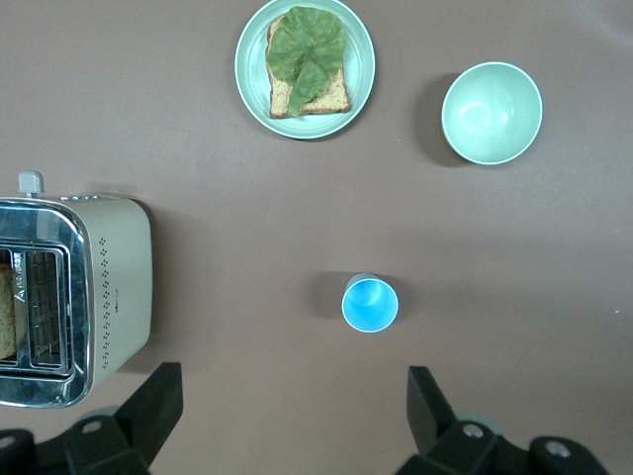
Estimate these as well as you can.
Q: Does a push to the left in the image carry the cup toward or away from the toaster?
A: toward
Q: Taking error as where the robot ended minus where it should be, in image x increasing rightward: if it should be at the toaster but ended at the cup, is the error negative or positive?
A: positive
